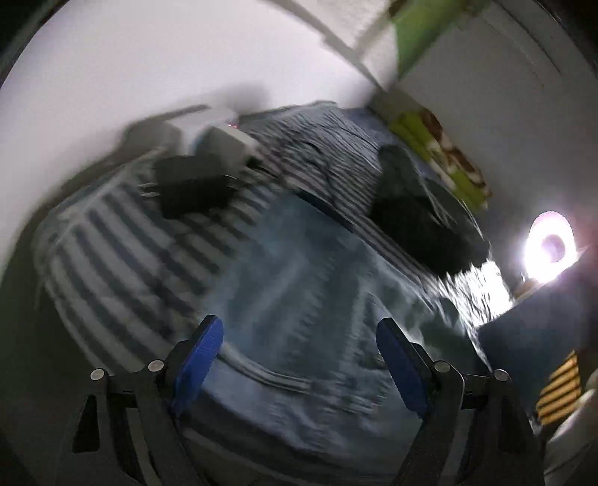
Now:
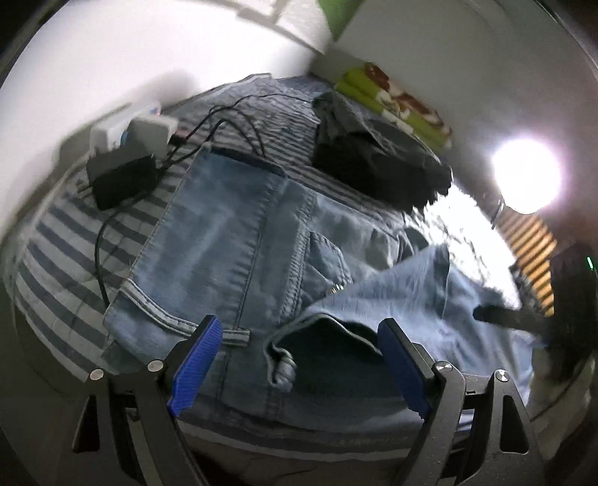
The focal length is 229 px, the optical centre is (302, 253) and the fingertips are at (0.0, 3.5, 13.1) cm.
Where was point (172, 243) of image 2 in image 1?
[246, 281]
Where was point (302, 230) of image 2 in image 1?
[362, 291]
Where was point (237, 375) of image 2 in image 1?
[297, 419]
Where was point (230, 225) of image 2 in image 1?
[302, 275]
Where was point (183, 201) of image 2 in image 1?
[263, 240]
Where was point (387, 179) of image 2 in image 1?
[434, 245]
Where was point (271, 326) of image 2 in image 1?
[328, 378]
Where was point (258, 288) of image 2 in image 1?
[320, 341]
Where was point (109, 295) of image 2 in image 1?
[176, 321]
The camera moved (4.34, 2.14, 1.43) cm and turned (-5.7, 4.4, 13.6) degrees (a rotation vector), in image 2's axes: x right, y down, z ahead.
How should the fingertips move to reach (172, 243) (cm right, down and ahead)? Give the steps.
In image 1: (246, 281)
Lens distortion: too large to triangulate
Depth ≈ 13.9 cm
Right of the camera ≈ -8.9 cm
Down from the camera ≈ -0.7 cm
From the fingertips = (right, down, depth) − fingertips = (-8.9, -0.7, 13.9) − (0.0, 3.5, 13.1) = (-8.9, -4.2, 0.8) cm
Would the fingertips close on that exact spot? no
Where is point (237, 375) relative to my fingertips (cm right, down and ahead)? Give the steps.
In image 1: (297, 419)
Lens distortion: too large to triangulate
Depth ≈ 11.5 cm
Right of the camera ≈ -3.8 cm
Down from the camera ≈ 7.0 cm
From the fingertips = (right, down, depth) − fingertips = (-3.8, 7.0, 11.5) − (0.0, 3.5, 13.1) = (-3.8, 3.5, -1.6) cm
Would the fingertips close on that exact spot? no
